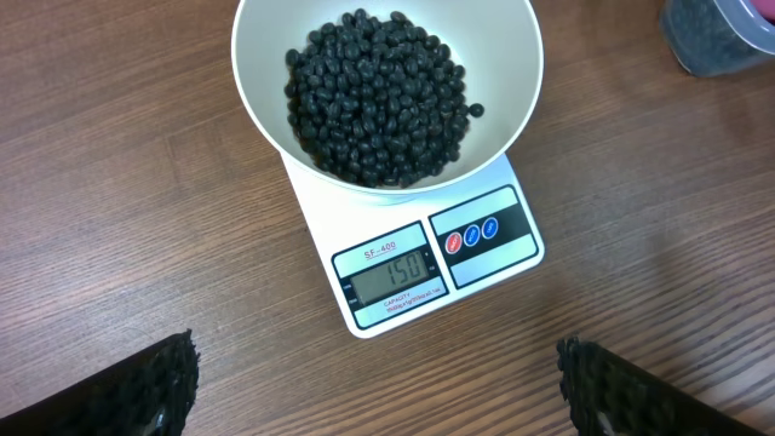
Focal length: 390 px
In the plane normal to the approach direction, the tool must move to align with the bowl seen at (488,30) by 6.4 cm to the right and 7.0 cm up.
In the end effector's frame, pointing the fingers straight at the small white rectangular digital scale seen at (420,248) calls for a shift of 2.3 cm to the right and 6.7 cm down.
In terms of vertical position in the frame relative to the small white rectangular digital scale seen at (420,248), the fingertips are further down.
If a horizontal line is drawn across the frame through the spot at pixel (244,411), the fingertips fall above it.
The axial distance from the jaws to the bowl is 20.8 cm.
